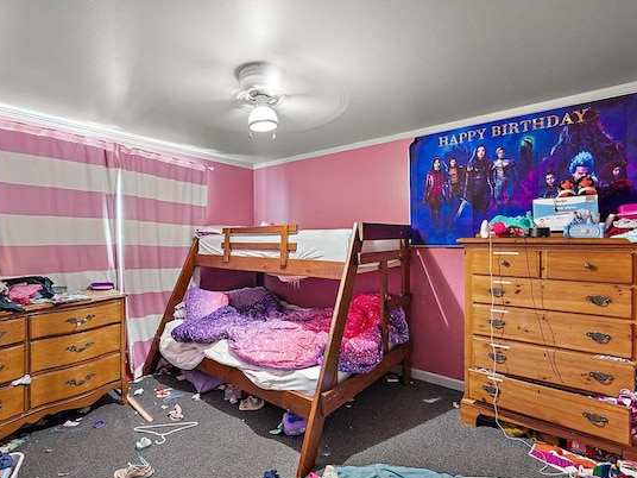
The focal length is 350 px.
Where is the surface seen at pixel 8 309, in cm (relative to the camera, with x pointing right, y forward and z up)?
(-193, 203, -44)

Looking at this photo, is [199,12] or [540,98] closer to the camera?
[199,12]

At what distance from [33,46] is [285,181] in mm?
2692

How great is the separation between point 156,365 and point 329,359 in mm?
2055

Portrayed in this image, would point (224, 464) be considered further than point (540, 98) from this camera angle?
No

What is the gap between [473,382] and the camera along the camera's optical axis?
8.09 feet

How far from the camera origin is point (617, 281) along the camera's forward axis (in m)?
2.04

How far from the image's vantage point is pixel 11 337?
2025 mm

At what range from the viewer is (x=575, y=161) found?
2.58 metres

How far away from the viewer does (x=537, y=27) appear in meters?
1.72

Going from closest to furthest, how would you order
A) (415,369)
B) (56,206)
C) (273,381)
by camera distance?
(273,381) < (56,206) < (415,369)

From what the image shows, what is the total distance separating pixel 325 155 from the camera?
12.5 ft

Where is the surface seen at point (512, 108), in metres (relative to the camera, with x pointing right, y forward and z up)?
(1.48, 2.79, 1.00)

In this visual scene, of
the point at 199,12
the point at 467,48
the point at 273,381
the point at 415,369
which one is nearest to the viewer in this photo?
the point at 199,12

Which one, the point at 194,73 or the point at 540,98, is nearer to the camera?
the point at 194,73

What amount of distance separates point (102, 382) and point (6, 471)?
82 centimetres

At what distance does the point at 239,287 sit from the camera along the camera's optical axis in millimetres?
4096

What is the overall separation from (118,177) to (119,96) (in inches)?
39.1

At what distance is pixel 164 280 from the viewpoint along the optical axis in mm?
3401

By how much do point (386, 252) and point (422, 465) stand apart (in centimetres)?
141

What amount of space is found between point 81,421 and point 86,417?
0.05 meters

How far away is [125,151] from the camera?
3.10 m

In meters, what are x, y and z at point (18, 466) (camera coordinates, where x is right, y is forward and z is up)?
(-1.58, 1.70, -1.19)
